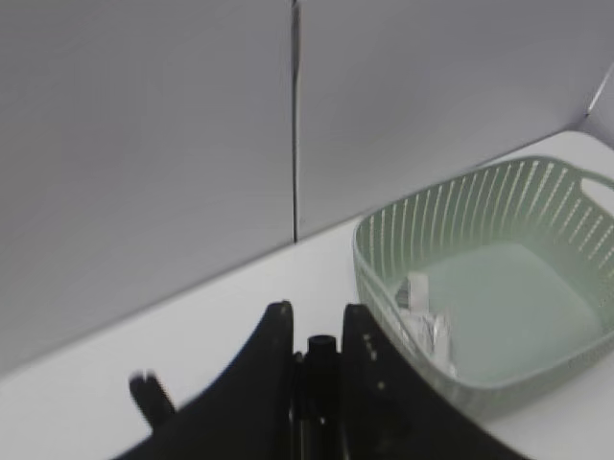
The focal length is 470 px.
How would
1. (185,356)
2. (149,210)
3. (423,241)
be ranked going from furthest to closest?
(423,241) → (185,356) → (149,210)

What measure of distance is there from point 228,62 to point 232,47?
0.010 metres

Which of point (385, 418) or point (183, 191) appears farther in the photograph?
point (183, 191)

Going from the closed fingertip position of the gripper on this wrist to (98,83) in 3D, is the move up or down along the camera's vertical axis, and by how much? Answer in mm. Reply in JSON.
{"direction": "up", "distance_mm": 109}

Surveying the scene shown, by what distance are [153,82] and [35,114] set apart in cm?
6.6

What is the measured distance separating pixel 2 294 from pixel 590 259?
0.445 meters

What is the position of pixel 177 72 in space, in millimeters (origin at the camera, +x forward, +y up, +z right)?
(289, 86, -79)

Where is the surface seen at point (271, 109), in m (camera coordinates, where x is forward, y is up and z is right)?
(0.344, 0.075, -0.026)

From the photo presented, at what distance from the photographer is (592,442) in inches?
12.78

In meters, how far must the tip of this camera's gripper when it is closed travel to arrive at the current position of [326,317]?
0.283

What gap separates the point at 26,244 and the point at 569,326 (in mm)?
413

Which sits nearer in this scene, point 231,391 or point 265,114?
point 231,391

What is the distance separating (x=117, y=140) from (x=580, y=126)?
55.0 cm

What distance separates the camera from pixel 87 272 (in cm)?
34.6

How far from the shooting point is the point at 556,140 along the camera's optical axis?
0.570 metres

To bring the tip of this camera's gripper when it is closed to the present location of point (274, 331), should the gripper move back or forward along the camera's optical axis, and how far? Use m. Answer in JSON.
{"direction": "back", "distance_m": 0.020}

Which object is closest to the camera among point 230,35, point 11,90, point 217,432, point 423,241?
point 217,432

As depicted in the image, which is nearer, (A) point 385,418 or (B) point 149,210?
(A) point 385,418

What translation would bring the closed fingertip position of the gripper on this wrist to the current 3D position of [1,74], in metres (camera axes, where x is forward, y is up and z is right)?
(0.123, 0.106, -0.159)

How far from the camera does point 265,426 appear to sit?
0.069 meters

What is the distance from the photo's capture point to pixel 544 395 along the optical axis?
34.6 centimetres

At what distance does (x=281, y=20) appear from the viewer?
30.3 cm

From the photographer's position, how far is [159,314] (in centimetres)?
40.2

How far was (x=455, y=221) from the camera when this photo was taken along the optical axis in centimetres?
41.8

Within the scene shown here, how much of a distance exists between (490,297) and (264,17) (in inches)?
11.54

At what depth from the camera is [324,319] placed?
0.396 meters

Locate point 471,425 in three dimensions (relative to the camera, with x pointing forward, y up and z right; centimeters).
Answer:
(6.9, -3.1, 2.4)
